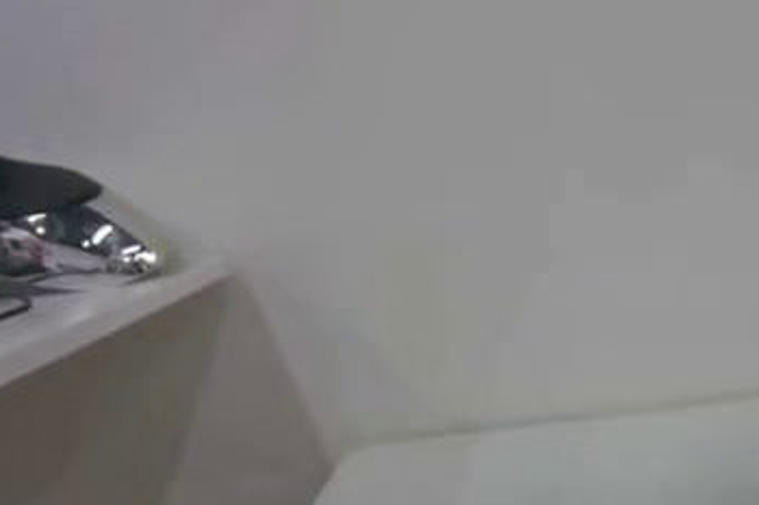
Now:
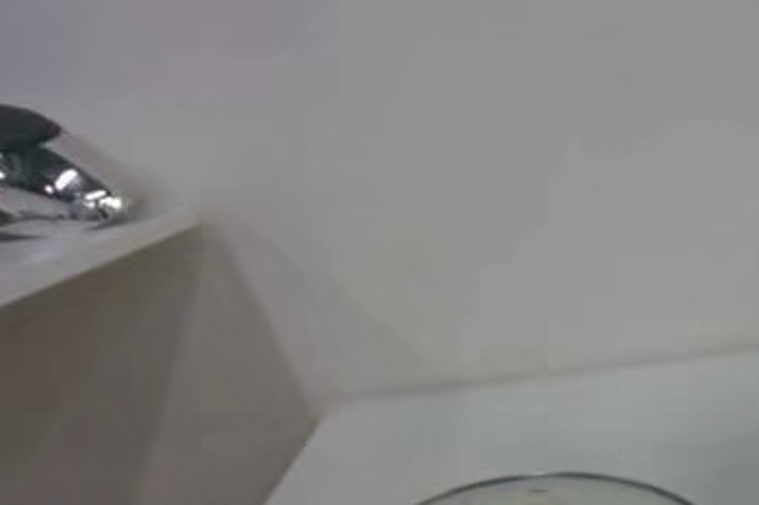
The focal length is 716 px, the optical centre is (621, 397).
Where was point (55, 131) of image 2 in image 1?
[97, 190]
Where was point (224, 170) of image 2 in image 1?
[251, 223]
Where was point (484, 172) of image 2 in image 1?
[500, 226]
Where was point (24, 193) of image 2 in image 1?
[63, 248]
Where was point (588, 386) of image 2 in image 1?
[598, 432]
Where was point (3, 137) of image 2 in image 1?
[50, 198]
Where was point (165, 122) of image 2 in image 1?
[197, 179]
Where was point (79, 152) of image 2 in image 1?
[116, 209]
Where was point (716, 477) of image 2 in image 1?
out of view
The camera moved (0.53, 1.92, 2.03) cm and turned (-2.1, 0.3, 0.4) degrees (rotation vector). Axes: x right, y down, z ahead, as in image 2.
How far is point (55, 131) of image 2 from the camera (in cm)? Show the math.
Same point in image 1: (97, 190)
Lens distortion: too large to triangulate
Estimated depth ~ 55.7 cm
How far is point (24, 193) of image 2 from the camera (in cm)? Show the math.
Same point in image 1: (63, 248)
Lens distortion: too large to triangulate
Estimated depth ~ 54.9 cm
